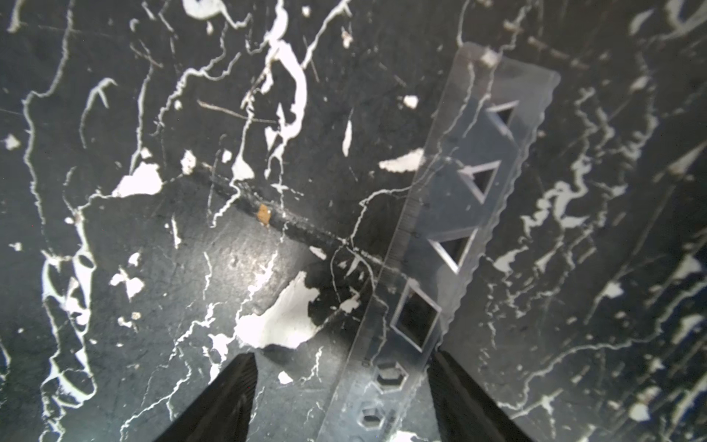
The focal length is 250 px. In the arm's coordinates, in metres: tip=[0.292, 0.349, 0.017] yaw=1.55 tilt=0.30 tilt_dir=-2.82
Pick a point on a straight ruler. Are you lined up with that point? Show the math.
Straight ruler: at (459, 183)
Going straight down, the gripper lands at: (346, 353)
Offset right in the image ≈ 0.038 m
Offset up in the image ≈ 0.065 m
Image right, in the arm's axes = (cos(yaw), sin(yaw)) = (cos(1.55), sin(1.55)) = (0.021, 1.000)
Image up, in the arm's axes = (-sin(yaw), cos(yaw)) = (-1.000, 0.021)
Move = offset right × image right + offset up × image up = 0.038 × (0.021, 1.000) + 0.065 × (-1.000, 0.021) = (-0.064, 0.039) m
New position = tip + move = (0.292, 0.349) + (-0.064, 0.039) = (0.228, 0.388) m
Distance to move = √((-0.064)² + 0.039²) = 0.075 m
Lined up (within 0.02 m)? 0.075 ≥ 0.02, so no
